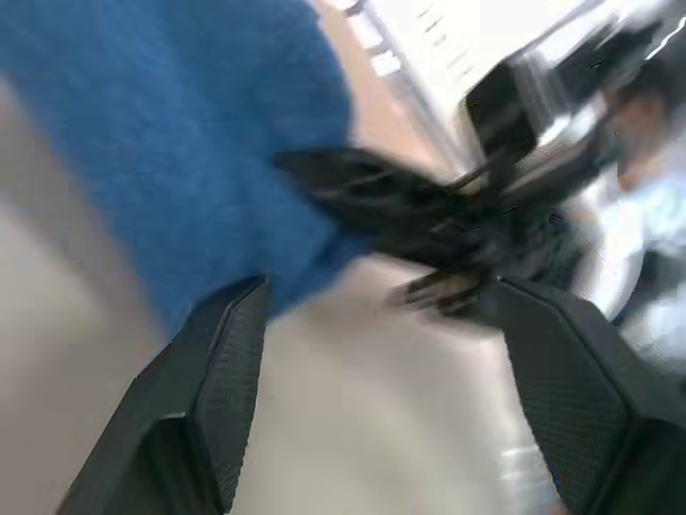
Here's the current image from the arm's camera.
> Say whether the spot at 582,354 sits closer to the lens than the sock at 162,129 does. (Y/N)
Y
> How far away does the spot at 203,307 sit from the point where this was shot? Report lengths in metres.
0.078 m
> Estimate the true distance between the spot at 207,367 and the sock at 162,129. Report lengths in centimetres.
5.6 cm
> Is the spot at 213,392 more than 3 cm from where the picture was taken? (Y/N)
Y
